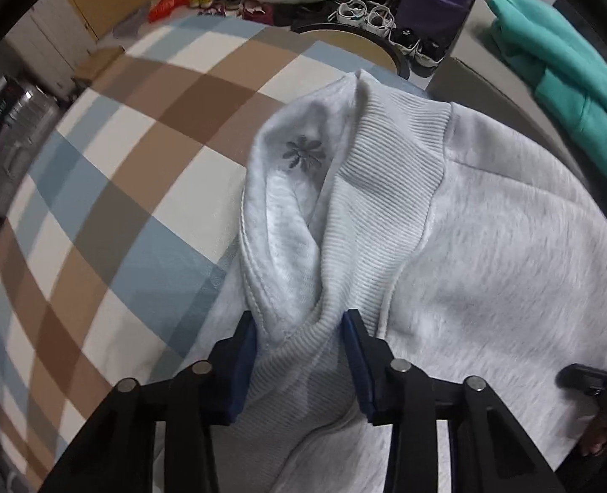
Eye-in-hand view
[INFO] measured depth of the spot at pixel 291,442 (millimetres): 107
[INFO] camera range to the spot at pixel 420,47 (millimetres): 733
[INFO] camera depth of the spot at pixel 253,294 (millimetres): 115
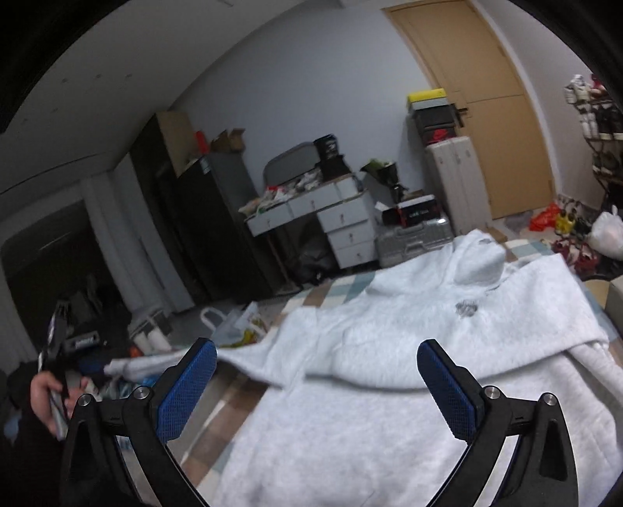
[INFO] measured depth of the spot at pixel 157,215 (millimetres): 2273
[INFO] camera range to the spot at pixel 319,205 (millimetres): 1637
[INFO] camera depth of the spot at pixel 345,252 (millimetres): 1733
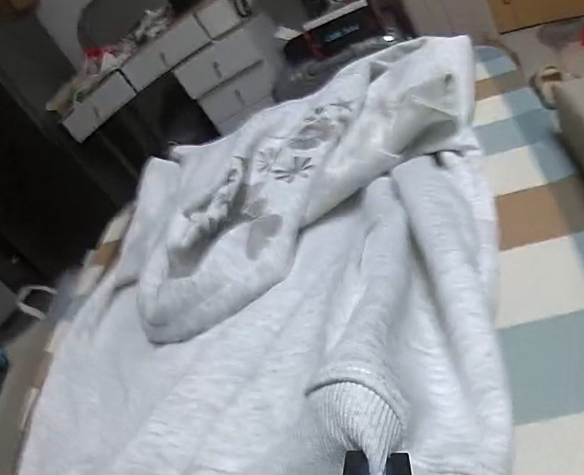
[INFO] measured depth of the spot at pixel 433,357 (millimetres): 192
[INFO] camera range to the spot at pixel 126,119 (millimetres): 2124
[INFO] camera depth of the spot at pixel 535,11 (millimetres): 1753
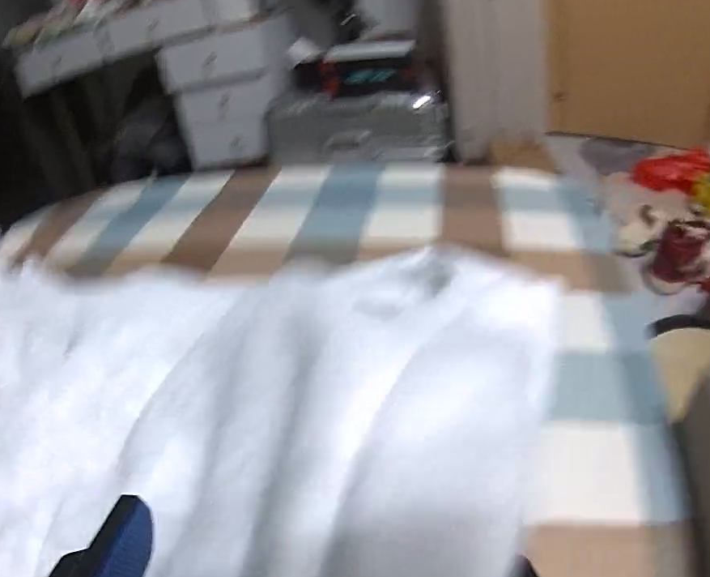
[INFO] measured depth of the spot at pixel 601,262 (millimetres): 393
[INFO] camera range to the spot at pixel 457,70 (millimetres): 1431
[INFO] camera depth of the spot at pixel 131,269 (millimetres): 467
